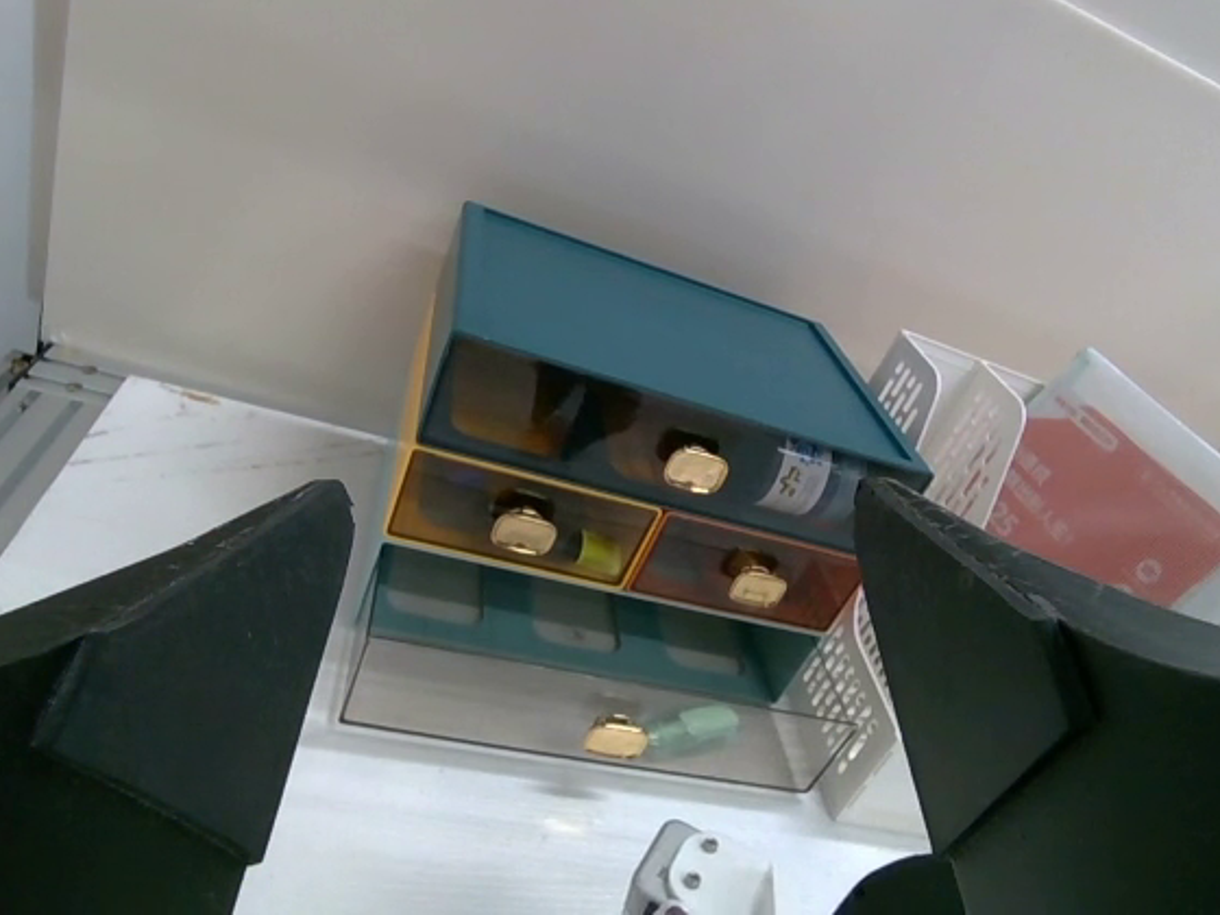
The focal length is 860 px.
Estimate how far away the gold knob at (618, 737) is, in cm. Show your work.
Actual span ~ 3.7 cm
Edge pixels: (587, 737), (648, 737)
Apparent span = 648 - 587 = 61 px
Distance from the camera = focal length * actual span / apparent span = 860 * 3.7 / 61 = 52.2 cm
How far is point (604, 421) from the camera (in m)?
0.498
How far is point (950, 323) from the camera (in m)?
0.823
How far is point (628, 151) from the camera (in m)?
0.698
